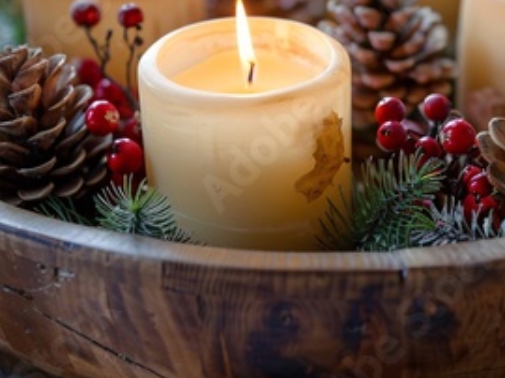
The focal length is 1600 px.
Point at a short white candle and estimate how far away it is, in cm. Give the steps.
Position in the image: (247, 131)
Edges: (212, 21), (287, 249)
Size in the image = √((287 − 212)² + (249 − 21)²) = 240 px
True size ≈ 8.1 cm
Depth = focal length × true size ÷ size in the image = 1600 × 8.1 ÷ 240 = 54.0 cm
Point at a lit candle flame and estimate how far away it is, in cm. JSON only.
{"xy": [245, 43], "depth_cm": 56.9}
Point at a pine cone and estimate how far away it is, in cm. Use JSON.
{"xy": [388, 40], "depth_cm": 61.3}
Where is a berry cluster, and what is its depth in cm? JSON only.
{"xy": [113, 92], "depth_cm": 59.5}
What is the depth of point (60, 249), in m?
0.494
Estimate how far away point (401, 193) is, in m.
0.536
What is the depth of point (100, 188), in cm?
55.9
